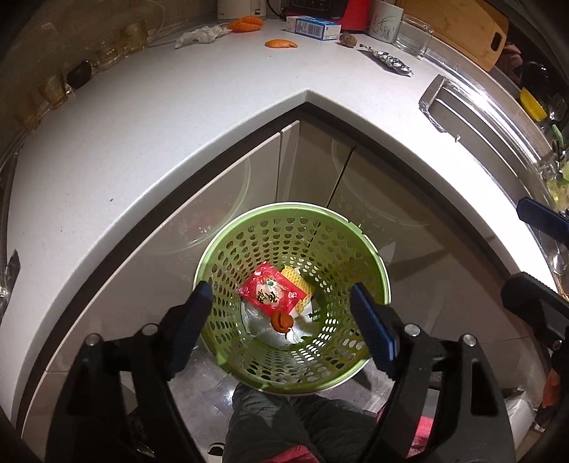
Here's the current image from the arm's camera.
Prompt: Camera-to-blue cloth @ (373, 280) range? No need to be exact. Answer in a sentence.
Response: I'd need a view that shows the blue cloth, and this one doesn't.

Prompt: I'd like the distance from the camera to the green bin @ (292, 228). No need to be exact. Tell me briefly.
Response: I'd estimate 36cm.

